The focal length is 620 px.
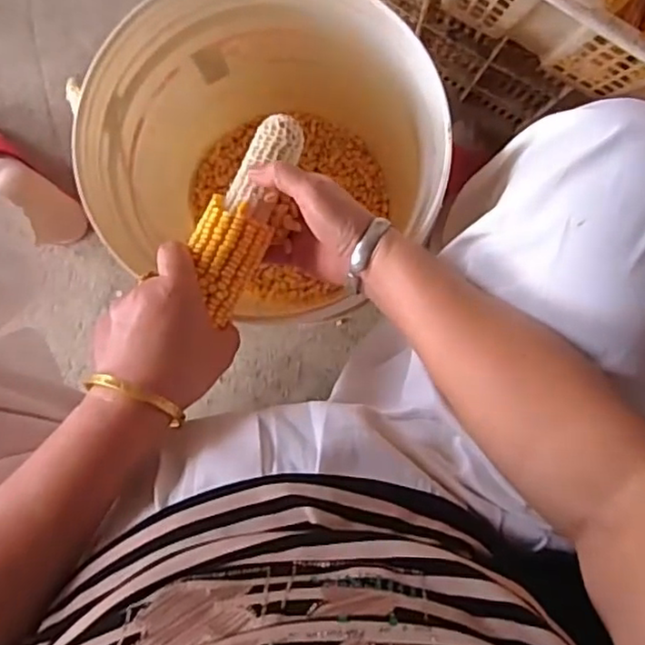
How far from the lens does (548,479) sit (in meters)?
0.346

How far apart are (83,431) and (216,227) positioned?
159 millimetres

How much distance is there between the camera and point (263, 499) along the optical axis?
358 millimetres

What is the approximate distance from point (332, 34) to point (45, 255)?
19.61 inches

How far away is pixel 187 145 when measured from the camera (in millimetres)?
754

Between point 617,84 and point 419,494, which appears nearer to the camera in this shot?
point 419,494

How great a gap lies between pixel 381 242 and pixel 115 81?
0.278 metres

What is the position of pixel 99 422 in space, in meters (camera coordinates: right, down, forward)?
(-0.126, 0.054, 0.382)

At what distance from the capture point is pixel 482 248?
0.431 metres

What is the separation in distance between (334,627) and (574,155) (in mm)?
307

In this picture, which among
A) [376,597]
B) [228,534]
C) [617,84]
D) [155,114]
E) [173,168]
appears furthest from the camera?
[173,168]

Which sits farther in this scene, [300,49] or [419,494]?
[300,49]

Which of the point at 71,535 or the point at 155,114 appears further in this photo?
the point at 155,114

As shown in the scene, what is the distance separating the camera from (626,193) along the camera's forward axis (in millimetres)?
372

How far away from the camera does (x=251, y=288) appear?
2.613 ft

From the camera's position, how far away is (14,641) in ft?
1.144

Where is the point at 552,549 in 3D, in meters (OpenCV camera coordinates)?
(0.142, 0.135, 0.389)

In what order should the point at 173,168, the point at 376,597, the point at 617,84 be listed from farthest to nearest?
the point at 173,168 > the point at 617,84 > the point at 376,597

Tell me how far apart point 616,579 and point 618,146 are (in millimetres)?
249

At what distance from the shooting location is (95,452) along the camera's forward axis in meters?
0.378

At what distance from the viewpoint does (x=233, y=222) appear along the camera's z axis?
1.482 feet

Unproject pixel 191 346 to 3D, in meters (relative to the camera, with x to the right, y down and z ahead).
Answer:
(-0.083, 0.012, 0.417)

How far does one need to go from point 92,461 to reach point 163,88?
0.388 m
